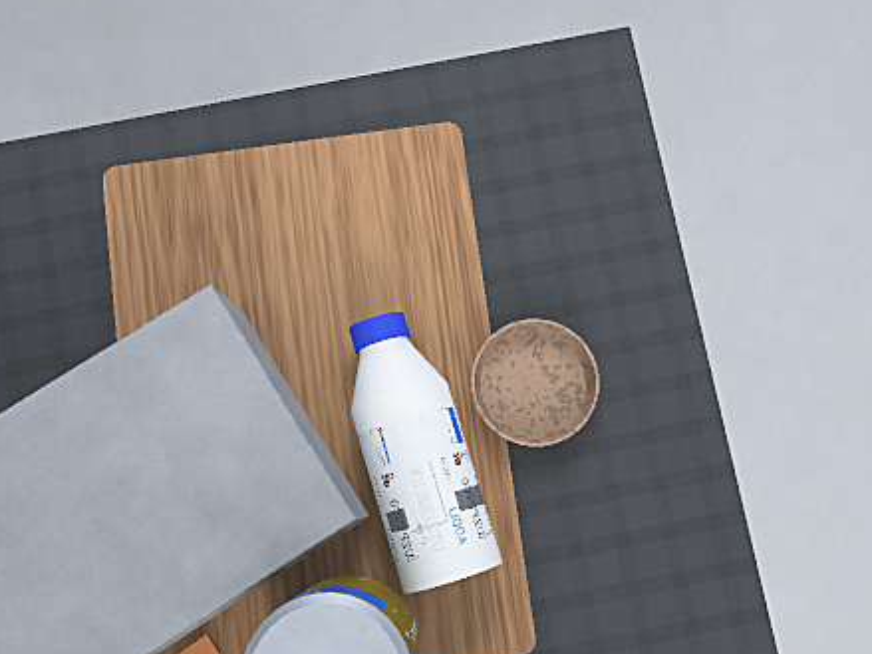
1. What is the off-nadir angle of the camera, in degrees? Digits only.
9
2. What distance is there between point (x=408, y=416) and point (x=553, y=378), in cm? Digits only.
9
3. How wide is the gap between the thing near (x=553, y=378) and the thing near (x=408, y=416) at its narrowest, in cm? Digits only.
1
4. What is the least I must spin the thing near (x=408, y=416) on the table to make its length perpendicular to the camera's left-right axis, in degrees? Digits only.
13
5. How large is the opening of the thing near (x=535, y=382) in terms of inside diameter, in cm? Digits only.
6
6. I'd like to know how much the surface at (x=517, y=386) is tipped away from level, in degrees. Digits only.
0
